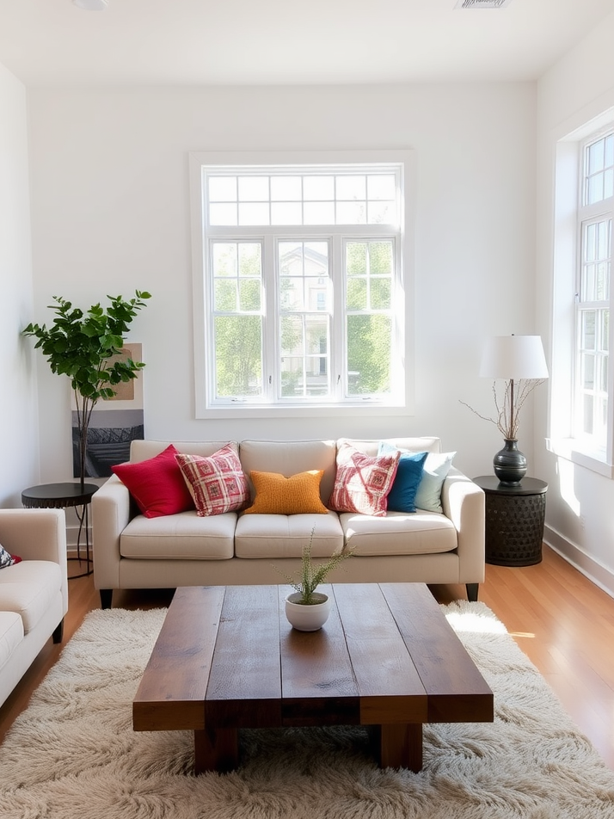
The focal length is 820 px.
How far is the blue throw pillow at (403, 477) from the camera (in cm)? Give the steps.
Edges: (396, 446), (396, 512)
Real size: about 36.7 cm
Apparent size = 512 - 446 = 66 px
Distance from the camera = focal length * real size / apparent size = 820 * 36.7 / 66 = 456.0 cm
